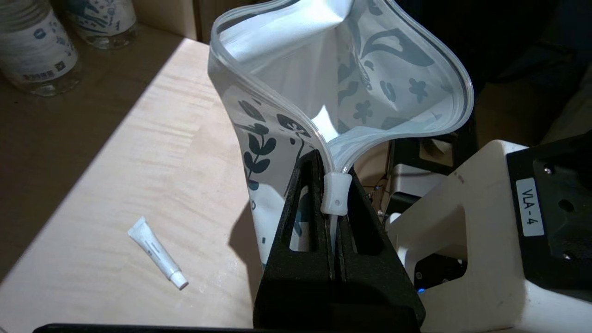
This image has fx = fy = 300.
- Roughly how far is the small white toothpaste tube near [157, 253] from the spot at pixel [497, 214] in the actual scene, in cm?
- 27.1 centimeters
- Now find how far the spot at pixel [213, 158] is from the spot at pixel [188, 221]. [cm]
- 7.2 centimeters
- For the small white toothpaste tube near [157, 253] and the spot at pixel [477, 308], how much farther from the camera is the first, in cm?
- 6.3 centimeters
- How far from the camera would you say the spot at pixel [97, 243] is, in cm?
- 26.5 centimeters
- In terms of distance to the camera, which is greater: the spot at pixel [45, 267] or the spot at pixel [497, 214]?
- the spot at pixel [45, 267]
